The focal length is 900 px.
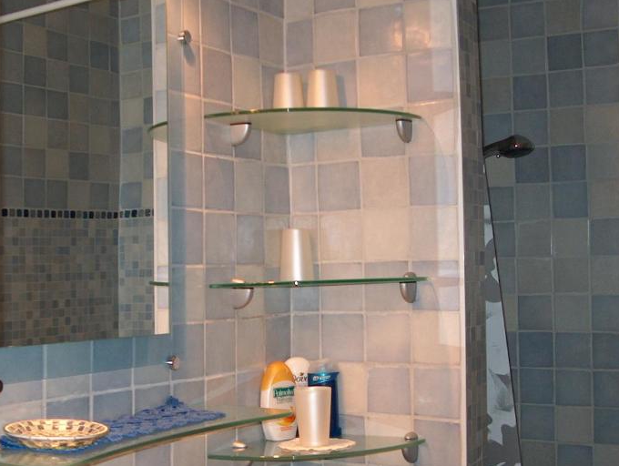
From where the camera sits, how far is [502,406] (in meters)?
1.85

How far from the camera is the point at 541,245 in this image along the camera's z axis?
2.01 meters

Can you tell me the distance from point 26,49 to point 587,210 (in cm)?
124

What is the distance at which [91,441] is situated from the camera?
1224mm

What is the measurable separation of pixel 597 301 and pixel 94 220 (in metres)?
1.13

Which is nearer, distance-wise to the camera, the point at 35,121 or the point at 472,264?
the point at 35,121

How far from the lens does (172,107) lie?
1612 mm

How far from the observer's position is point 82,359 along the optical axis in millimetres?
1397

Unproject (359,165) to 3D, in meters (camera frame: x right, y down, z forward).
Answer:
(0.10, -0.14, 1.86)

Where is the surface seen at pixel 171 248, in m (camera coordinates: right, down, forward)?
(-0.25, 0.03, 1.60)

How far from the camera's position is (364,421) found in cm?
183

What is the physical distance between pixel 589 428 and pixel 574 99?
722 mm

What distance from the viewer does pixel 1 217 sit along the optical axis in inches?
49.8

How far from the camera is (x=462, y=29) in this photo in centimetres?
181

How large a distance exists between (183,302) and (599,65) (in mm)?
1053

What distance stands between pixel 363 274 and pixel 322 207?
0.17 m

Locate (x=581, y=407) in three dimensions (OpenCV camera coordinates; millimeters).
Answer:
(596, 383, 1984)

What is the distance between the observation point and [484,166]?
190 cm

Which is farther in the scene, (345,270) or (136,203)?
(345,270)

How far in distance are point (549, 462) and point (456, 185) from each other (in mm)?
687

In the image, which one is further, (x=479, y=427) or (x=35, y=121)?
(x=479, y=427)
